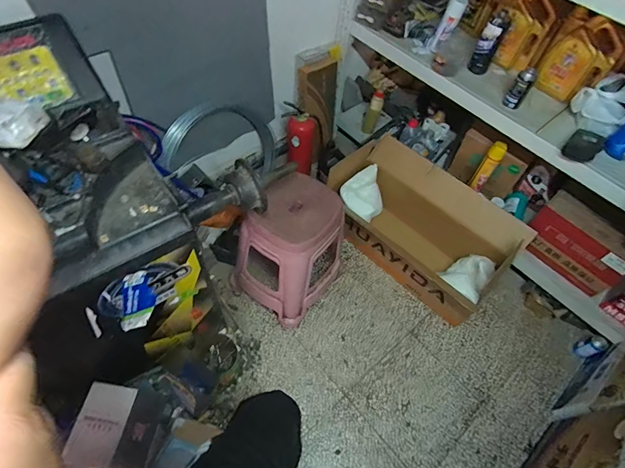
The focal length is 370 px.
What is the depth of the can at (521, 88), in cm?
132.9
